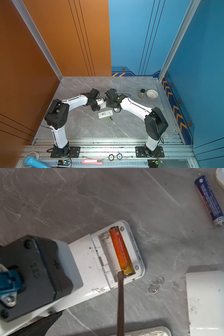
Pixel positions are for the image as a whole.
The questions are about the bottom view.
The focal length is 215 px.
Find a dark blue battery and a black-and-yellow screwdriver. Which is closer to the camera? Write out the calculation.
Dark blue battery: at (209, 198), depth ~ 18.4 cm
Black-and-yellow screwdriver: at (120, 316), depth ~ 14.0 cm
Comparison: 14.0 < 18.4
Closer to the camera: black-and-yellow screwdriver
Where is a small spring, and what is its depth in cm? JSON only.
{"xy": [155, 283], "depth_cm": 20.6}
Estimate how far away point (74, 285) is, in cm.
12.1
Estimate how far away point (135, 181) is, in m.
0.21
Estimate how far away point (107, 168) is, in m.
0.22
